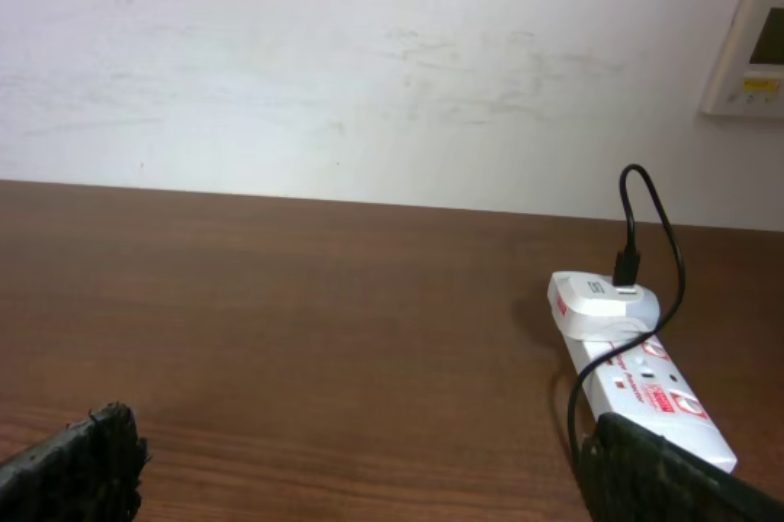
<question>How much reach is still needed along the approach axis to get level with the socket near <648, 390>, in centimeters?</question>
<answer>~17.2 centimeters</answer>
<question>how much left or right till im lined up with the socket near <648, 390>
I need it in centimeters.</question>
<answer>18.2 centimeters right</answer>
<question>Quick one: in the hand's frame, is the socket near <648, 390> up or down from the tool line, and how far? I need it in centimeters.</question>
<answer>13.3 centimeters down</answer>
